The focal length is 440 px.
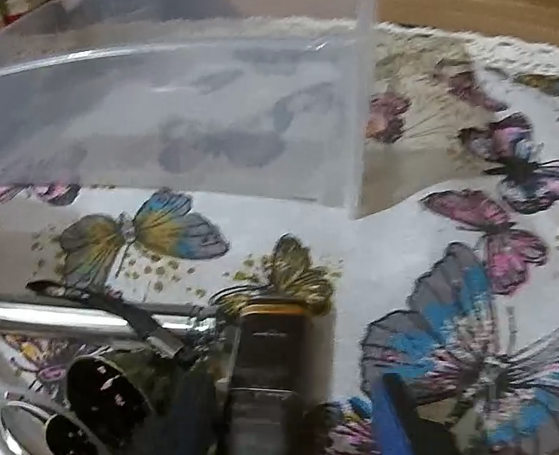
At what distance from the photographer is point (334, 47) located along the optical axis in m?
0.13

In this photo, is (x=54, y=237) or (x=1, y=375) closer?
(x=1, y=375)

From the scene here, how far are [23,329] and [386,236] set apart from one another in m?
0.15

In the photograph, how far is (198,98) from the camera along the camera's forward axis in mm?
159

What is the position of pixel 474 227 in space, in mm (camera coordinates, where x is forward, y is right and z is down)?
(165, 79, -1)

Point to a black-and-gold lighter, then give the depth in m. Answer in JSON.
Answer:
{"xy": [261, 420], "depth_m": 0.108}

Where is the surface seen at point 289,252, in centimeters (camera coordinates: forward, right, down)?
(16.4, 0.4, 0.9)

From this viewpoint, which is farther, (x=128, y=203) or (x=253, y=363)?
(x=128, y=203)

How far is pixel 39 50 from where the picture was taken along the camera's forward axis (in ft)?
0.98

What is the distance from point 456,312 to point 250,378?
7.3 cm

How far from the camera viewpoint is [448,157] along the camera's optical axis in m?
0.20

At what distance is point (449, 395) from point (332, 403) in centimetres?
3.6

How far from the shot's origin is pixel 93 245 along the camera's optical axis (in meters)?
0.18

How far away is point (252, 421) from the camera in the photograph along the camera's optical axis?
0.353ft

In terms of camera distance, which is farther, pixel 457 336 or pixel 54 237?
pixel 54 237

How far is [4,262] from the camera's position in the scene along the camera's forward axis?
17.8 centimetres

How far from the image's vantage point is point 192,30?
0.33 meters

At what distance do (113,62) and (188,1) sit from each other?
17.2cm
